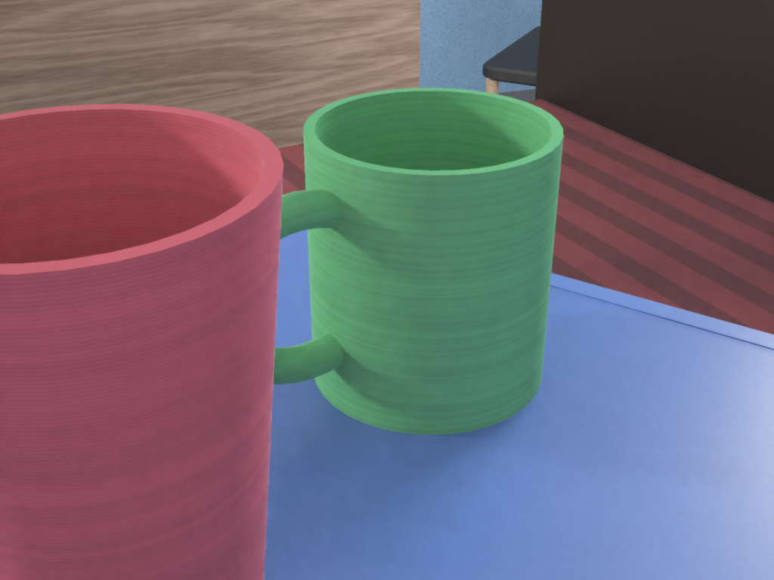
**Is it the case that the spot at pixel <25, 104> lies farther from the camera than the mug near <426, 256>? (yes/no)**
yes

**Is it the case that the spot at pixel <92, 455> lies farther from the camera than the spot at pixel <283, 230>? (yes/no)**
no

**Is it the case that the spot at pixel <205, 559> lies farther from the camera than the spot at pixel <367, 10>? (yes/no)**
no

**Is it the case that the spot at pixel <581, 530> lies farther from the camera than the spot at pixel <520, 76>? (yes/no)**
no

**The spot at pixel <92, 455> from the mug near <426, 256>, distance? Roughly is fine. Use a full sentence.**
The spot at pixel <92, 455> and the mug near <426, 256> are 12 centimeters apart.

**Estimate how far the spot at pixel <367, 10> lies from the spot at pixel <205, 559> in the physical scene. Roughly is fine. Use a full sentence.**
The spot at pixel <205, 559> and the spot at pixel <367, 10> are 113 centimeters apart.

**How far is the spot at pixel <283, 230> away from the spot at pixel <581, 530>? Roughly is fine. Use a full sentence.**
The spot at pixel <581, 530> lies at a distance from the spot at pixel <283, 230> of about 10 centimeters.

